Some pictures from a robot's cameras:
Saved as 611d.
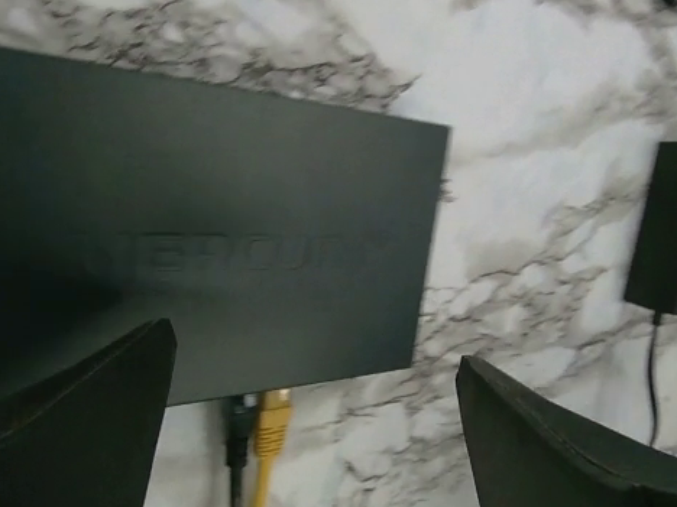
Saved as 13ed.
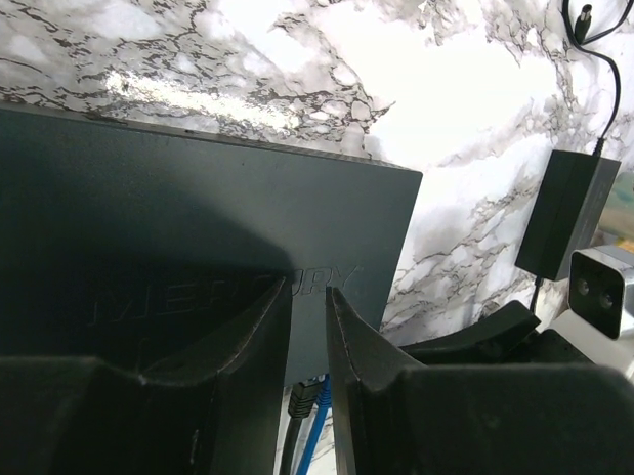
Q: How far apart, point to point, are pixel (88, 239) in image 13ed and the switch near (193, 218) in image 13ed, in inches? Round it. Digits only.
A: 1
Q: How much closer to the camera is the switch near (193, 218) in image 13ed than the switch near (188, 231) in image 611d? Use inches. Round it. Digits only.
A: 2
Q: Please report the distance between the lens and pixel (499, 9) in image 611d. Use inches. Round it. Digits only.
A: 10
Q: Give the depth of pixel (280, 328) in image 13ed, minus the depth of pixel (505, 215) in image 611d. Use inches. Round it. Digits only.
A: -6
